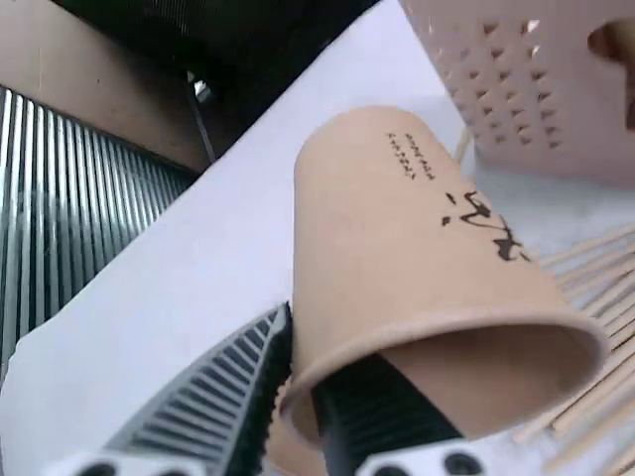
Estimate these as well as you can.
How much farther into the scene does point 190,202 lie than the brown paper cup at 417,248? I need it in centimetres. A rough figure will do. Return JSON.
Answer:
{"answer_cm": 37}
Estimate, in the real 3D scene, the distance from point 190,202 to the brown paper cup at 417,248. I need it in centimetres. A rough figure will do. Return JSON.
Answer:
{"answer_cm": 40}
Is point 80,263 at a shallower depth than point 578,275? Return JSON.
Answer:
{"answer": false}
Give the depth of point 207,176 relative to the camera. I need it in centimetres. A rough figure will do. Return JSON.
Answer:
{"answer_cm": 47}
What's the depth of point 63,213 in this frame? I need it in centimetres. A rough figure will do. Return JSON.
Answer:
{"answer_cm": 83}
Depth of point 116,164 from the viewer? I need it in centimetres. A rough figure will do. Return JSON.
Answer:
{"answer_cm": 101}
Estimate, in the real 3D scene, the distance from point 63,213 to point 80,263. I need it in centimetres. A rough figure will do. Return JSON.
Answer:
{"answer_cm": 11}
